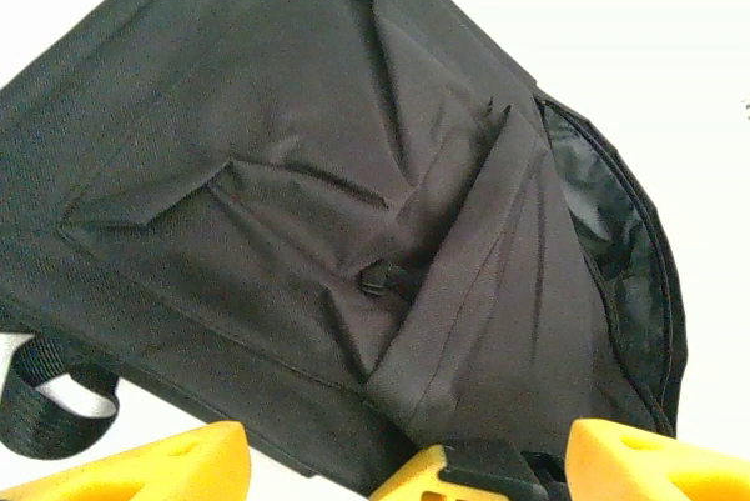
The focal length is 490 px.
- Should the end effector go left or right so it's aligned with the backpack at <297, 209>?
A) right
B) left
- B
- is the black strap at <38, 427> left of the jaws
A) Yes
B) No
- A
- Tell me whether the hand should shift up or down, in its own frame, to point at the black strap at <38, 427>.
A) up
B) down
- B
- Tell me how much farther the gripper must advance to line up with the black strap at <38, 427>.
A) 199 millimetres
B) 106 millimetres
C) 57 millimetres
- B
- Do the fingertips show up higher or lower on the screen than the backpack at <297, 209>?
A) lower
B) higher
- A
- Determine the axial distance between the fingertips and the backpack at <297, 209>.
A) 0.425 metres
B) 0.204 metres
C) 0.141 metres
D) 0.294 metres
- C
